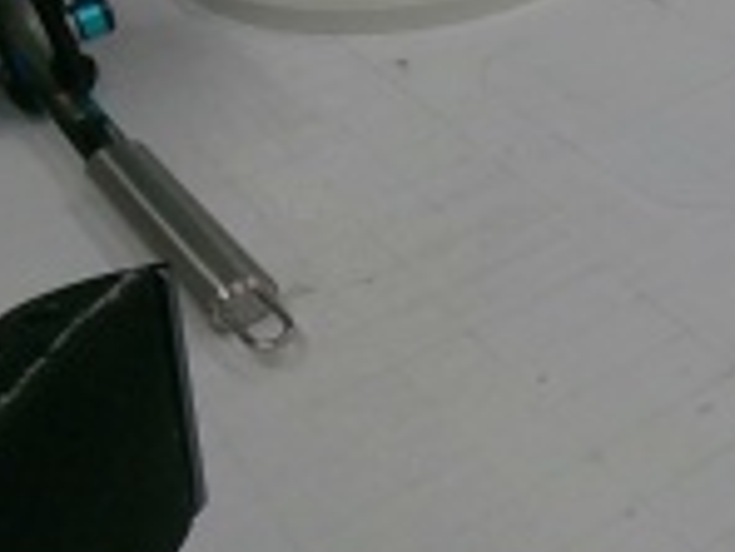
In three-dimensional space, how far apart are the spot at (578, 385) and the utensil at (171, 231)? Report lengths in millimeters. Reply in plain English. The utensil at (171, 231) lies at a distance from the spot at (578, 385) of about 138 mm.
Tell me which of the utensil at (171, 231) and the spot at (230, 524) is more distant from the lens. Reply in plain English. Of the two, the utensil at (171, 231) and the spot at (230, 524), the farther is the utensil at (171, 231).
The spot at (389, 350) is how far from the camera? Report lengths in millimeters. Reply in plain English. The estimated depth of the spot at (389, 350) from the camera is 304 mm.
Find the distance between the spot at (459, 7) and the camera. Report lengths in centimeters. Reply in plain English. Looking through the camera, the spot at (459, 7) is about 46.0 cm away.
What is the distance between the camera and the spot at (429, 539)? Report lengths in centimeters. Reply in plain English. From the viewpoint of this photo, the spot at (429, 539) is 25.0 cm away.
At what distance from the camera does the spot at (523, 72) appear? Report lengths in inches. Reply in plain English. Looking through the camera, the spot at (523, 72) is about 16.5 in away.
